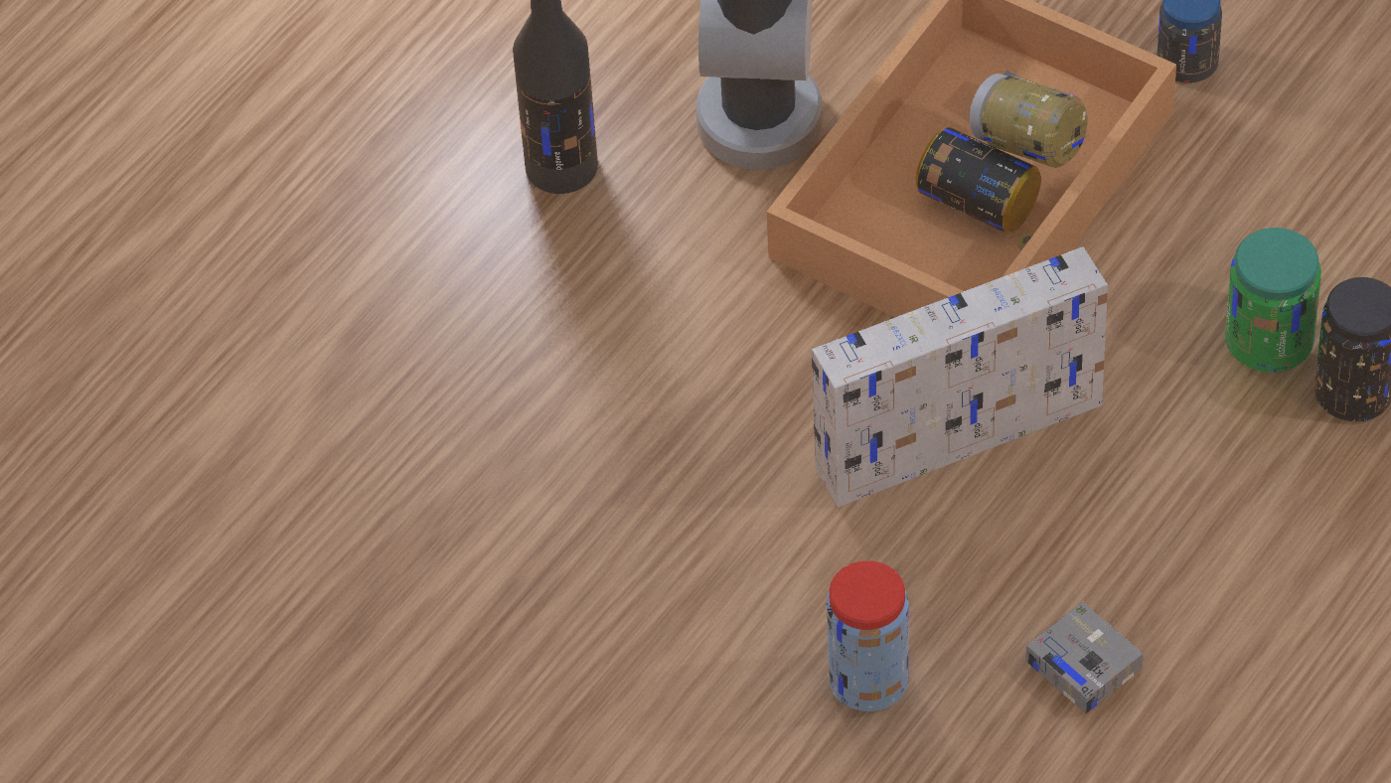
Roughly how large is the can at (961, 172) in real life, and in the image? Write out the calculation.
True size ≈ 12.5 cm
Opposite edges: (922, 154), (1033, 205)
Size in the image = √((1033 − 922)² + (205 − 154)²) = 122 px
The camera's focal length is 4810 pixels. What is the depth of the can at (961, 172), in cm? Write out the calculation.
Distance from the camera = focal length × true size ÷ size in the image = 4810 × 12.5 ÷ 122 = 492.8 cm
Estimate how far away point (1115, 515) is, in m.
4.704
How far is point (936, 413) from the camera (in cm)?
467.0
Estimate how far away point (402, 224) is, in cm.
495.7
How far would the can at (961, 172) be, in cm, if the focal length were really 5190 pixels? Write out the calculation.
Distance from the camera = focal length × true size ÷ size in the image = 5190 × 12.5 ÷ 122 = 531.8 cm
